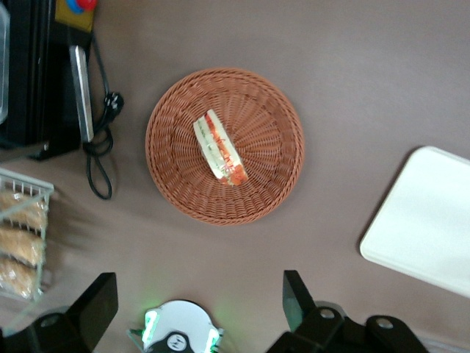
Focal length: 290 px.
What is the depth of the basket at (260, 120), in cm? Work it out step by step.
Physical size ≈ 29.0 cm
Opposite edges: (145, 146), (303, 146)
Size in pixels = 303 − 145 = 158 px
Depth = focal length × physical size / size in pixels = 290 × 29.0 / 158 = 53.2 cm
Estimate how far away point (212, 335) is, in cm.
69.6
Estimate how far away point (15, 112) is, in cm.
44.9
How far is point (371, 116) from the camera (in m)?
0.538
